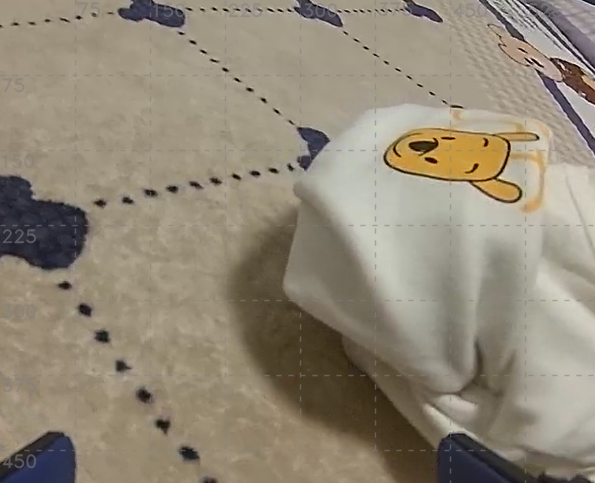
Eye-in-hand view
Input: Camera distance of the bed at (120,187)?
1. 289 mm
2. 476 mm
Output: 1
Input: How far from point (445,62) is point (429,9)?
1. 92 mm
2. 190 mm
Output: 2
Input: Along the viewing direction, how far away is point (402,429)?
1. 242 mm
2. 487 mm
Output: 1
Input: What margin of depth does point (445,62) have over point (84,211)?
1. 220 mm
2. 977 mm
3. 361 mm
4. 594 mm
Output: 3
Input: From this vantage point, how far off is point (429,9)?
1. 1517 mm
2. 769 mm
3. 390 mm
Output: 2
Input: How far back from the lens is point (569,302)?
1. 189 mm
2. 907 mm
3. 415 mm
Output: 1
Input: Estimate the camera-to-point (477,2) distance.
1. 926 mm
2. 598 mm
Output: 1
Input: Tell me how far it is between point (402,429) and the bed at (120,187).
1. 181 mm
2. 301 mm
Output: 1
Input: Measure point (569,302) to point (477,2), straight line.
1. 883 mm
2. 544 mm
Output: 1
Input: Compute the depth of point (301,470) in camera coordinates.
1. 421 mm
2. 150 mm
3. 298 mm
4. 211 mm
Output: 4
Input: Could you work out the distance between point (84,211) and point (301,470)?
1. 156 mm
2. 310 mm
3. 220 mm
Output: 1
